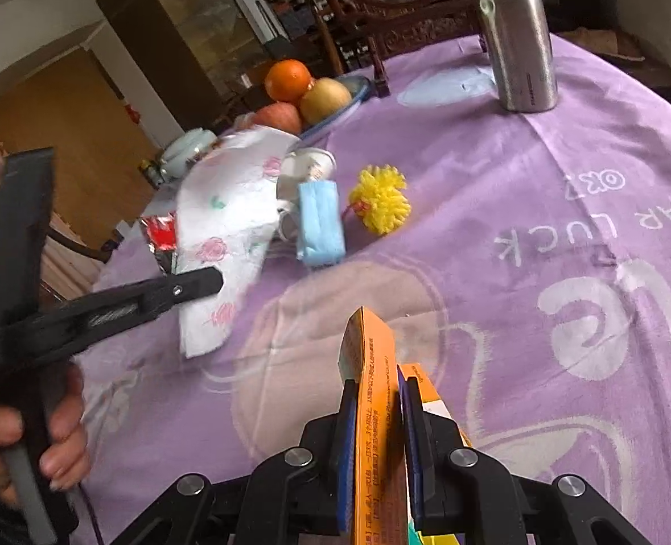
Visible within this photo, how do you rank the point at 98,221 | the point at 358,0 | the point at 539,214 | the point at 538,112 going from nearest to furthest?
1. the point at 539,214
2. the point at 538,112
3. the point at 358,0
4. the point at 98,221

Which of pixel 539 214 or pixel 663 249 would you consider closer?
pixel 663 249

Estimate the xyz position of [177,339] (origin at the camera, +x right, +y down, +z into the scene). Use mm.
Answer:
(-159, 63, 320)

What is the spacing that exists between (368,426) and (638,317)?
0.157 metres

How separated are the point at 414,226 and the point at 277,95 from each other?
36.6 centimetres

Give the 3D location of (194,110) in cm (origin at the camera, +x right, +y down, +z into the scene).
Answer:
(-104.1, -117.4, 220.0)

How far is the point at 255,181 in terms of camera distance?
25.3cm

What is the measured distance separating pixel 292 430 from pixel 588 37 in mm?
1466

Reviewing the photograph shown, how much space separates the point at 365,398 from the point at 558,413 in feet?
0.337

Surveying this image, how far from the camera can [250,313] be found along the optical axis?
11.33 inches

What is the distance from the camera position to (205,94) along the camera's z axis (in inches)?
83.09

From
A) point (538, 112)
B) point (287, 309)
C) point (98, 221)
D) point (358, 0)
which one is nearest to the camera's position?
point (287, 309)

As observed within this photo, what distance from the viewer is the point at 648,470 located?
86mm

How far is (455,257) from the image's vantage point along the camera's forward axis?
0.222m

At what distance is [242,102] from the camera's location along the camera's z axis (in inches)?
79.66

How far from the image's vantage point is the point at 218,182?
240 mm

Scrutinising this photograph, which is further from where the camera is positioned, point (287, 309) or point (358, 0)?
point (358, 0)

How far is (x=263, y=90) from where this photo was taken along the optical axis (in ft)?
6.569

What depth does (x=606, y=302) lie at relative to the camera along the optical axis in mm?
148

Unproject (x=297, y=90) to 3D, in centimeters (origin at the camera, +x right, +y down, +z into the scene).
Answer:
(-6.4, -27.8, 48.3)

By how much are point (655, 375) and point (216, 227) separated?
0.912ft

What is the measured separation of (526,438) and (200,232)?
0.230 m

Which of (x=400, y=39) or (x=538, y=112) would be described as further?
(x=400, y=39)
